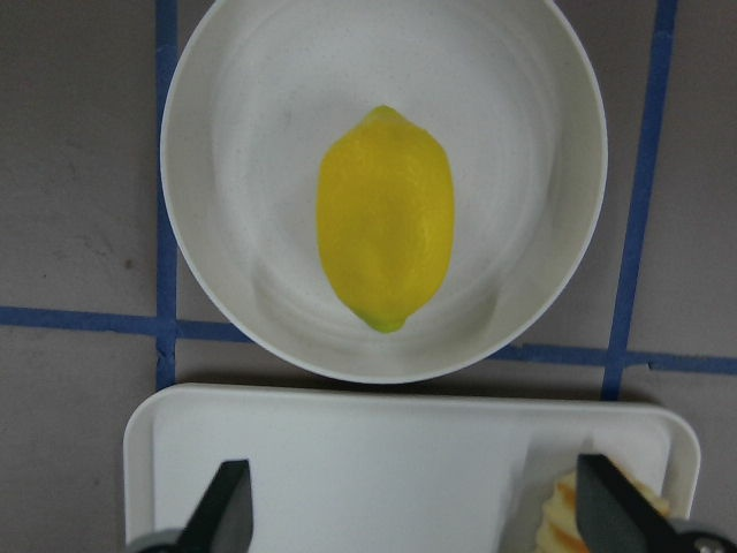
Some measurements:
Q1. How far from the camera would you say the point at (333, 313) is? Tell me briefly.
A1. Depth: 26.9 centimetres.

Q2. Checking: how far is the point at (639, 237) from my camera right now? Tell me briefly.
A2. Estimated at 27.2 centimetres.

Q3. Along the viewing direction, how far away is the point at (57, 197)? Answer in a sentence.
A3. It's 25.9 centimetres away.

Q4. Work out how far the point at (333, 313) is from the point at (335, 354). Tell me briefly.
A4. Close to 2.1 centimetres.

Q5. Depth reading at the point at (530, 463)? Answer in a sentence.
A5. It's about 29.3 centimetres away.

